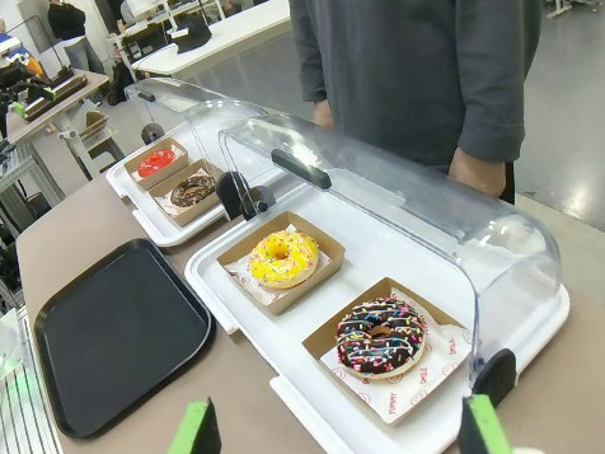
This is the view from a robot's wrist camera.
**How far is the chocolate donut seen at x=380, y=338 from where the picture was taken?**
45.5 centimetres.

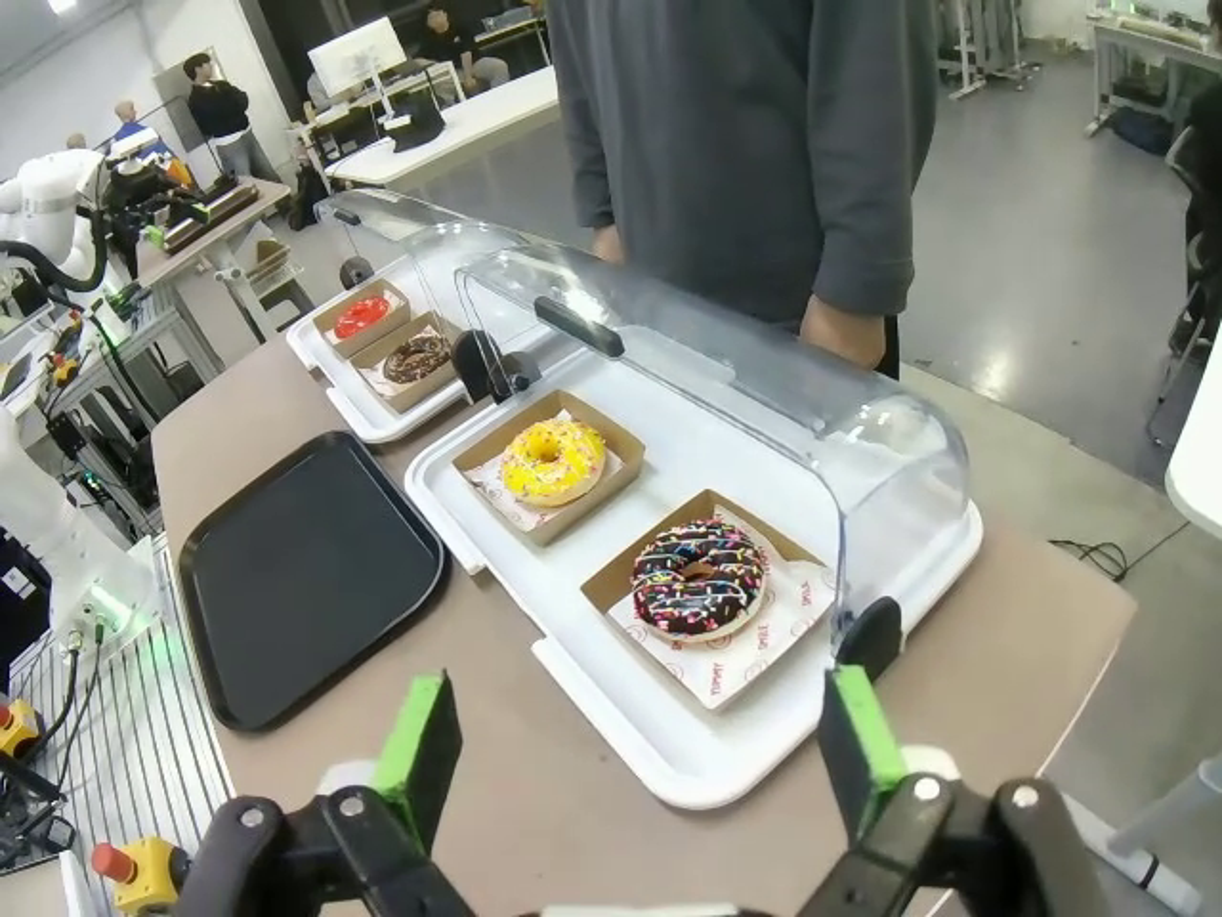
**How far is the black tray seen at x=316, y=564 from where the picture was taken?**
63.3 centimetres.

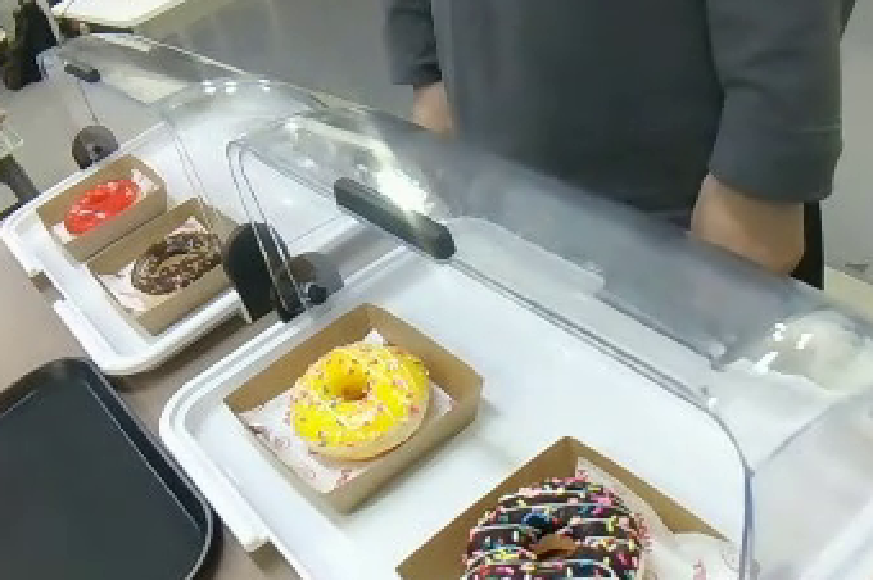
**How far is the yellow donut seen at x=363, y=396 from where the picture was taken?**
60.3 centimetres.

